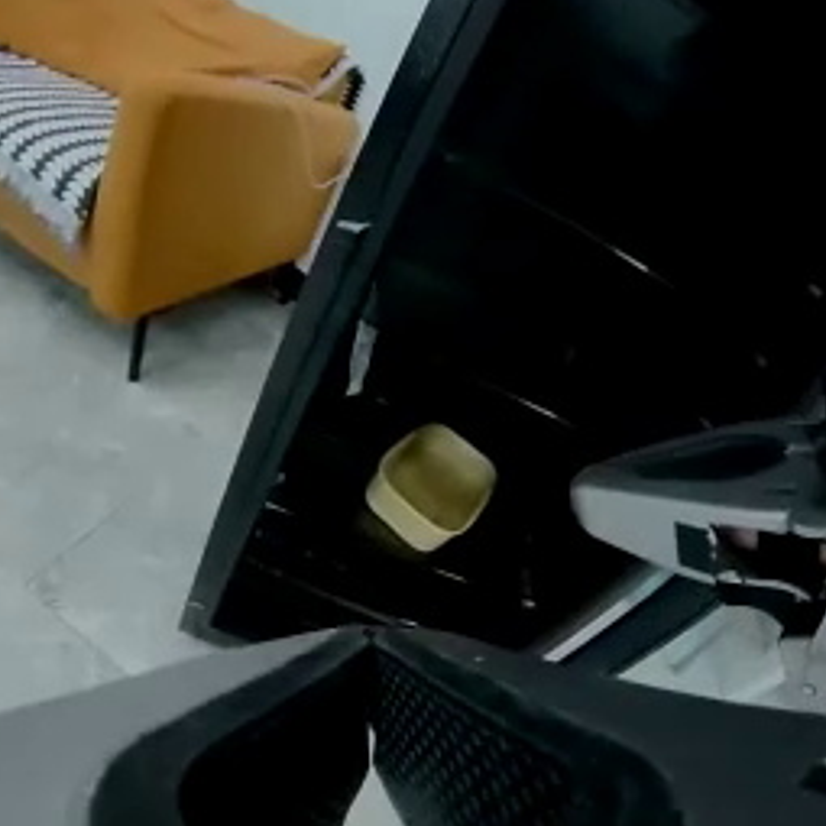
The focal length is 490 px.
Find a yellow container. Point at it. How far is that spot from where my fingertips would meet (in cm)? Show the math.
Where the fingertips would meet: pixel (392, 617), depth ≈ 11.0 cm
Yellow container: pixel (429, 490), depth ≈ 54.2 cm
Ahead = object depth - fingertip depth = 54.2 - 11.0 = 43.2 cm
Right of the fingertips ≈ 7.2 cm
Down from the fingertips ≈ 5.7 cm
Straight-line distance = sqrt(ahead^2 + right^2 + down^2) = sqrt(43.2^2 + 7.2^2 + 5.7^2) = 44.2 cm
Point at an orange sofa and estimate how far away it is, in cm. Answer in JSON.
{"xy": [186, 183], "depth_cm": 67.2}
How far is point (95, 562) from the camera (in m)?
0.581
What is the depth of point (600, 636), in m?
0.378
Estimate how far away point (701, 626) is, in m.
0.324
